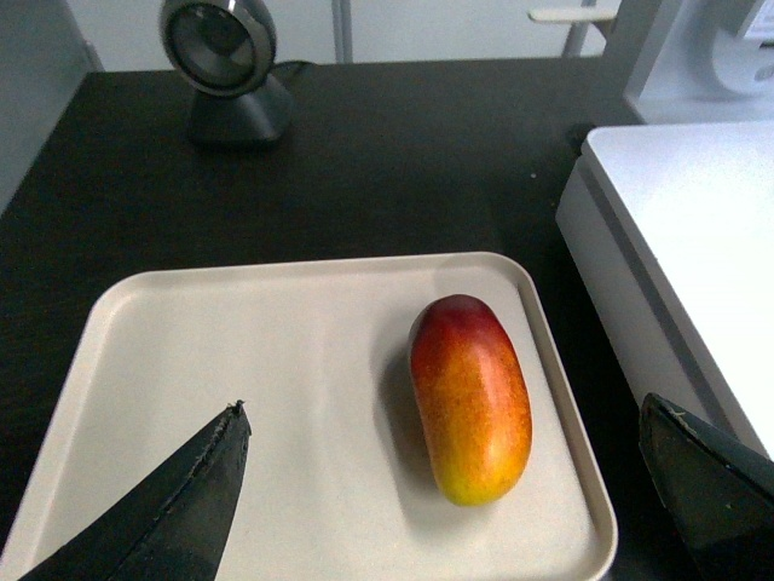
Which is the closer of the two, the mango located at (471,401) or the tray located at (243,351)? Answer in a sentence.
Comparing the mango located at (471,401) and the tray located at (243,351), the smaller distance from the camera belongs to the mango.
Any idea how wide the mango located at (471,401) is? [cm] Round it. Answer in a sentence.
A grasp on the mango located at (471,401) requires a jaw opening of about 6 centimetres.
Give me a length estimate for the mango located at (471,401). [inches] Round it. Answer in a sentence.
In the real world, the longest dimension of the mango located at (471,401) is about 4 inches.
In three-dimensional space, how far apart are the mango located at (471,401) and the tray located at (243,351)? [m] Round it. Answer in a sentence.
In the real scene, the mango located at (471,401) and the tray located at (243,351) are separated by 0.16 metres, point to point.
